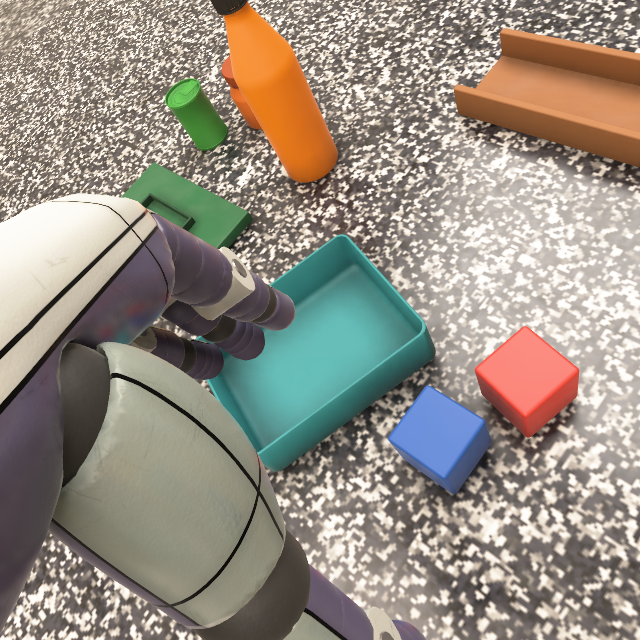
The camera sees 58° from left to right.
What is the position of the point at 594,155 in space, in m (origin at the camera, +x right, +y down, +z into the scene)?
(0.246, -0.147, 0.519)

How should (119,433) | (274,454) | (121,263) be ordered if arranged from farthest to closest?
(274,454) > (121,263) > (119,433)

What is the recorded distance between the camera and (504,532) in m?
0.400

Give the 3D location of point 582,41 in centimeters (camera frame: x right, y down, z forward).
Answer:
(26.6, -28.2, 58.7)

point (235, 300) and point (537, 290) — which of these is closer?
point (235, 300)

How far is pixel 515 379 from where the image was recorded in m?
0.397

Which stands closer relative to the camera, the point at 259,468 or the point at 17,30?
the point at 259,468

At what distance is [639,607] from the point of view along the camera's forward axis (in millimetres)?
356

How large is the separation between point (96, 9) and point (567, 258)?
0.918 metres

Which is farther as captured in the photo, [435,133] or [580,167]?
[435,133]

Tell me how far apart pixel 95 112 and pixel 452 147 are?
0.541 meters

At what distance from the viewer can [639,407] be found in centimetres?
40.9

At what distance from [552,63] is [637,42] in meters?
0.080

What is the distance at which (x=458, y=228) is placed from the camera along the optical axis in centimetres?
53.1

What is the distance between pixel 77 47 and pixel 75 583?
32.91 inches

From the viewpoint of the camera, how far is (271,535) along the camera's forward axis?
0.094 meters

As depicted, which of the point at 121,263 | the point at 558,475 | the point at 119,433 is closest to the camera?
the point at 119,433

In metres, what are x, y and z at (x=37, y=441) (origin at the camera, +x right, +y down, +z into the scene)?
(-0.032, 0.014, 0.066)

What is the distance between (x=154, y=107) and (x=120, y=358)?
0.795 metres

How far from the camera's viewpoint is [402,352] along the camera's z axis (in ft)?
1.445

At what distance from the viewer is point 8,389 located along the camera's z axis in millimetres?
65

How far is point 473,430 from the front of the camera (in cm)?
39.0

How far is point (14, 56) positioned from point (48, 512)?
117.8cm
